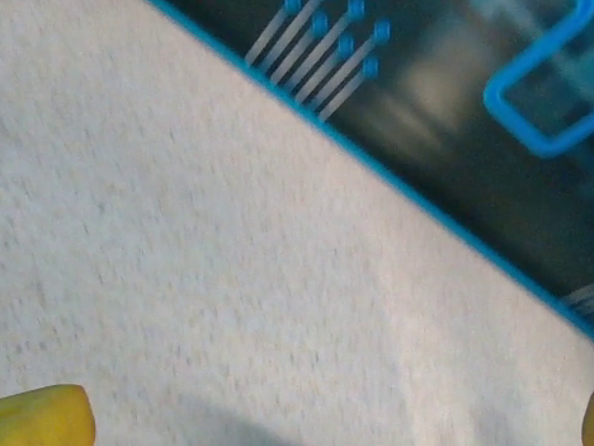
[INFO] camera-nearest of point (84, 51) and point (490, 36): point (84, 51)
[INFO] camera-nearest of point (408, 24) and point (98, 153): point (98, 153)
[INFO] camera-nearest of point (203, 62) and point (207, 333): point (207, 333)
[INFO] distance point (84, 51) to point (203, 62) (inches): 5
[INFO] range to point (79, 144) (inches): 15
